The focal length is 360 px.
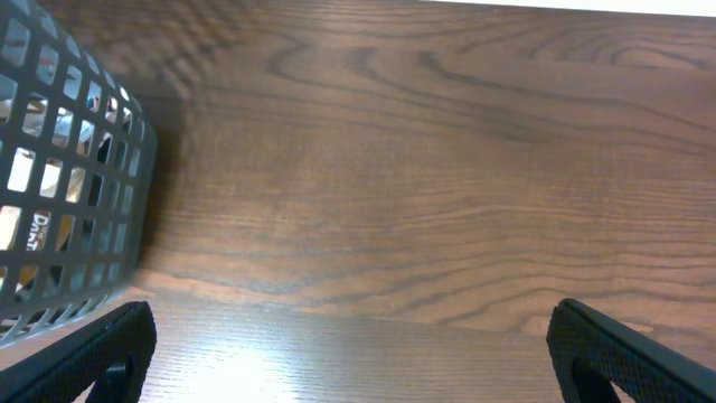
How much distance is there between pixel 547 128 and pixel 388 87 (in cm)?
17.4

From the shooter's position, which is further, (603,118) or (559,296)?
(603,118)

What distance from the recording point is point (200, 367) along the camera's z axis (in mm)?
354

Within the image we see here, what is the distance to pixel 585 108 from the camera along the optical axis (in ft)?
1.261

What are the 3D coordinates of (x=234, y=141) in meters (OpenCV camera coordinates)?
(-0.131, -0.063, 0.394)

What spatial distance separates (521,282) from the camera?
356 millimetres

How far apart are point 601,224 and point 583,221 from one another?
0.018 m

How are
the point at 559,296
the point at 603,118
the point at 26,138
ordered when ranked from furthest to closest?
the point at 603,118 → the point at 559,296 → the point at 26,138

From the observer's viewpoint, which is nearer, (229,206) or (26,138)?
(26,138)

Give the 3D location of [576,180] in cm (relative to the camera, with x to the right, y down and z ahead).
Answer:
(22.9, -1.9, 37.1)

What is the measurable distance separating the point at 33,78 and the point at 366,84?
28.1 cm

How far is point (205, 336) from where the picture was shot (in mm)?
360

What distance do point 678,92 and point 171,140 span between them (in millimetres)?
548

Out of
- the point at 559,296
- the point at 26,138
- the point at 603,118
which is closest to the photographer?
the point at 26,138

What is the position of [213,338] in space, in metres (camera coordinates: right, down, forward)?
(-0.141, 0.138, 0.359)

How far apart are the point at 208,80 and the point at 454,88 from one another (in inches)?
10.82

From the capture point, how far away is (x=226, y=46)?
0.415 metres

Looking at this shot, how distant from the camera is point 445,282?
14.14 inches

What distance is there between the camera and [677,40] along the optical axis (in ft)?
1.288

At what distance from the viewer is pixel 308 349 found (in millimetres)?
353

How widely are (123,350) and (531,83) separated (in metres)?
0.427

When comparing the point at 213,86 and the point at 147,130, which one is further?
the point at 213,86

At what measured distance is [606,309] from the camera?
1.143ft
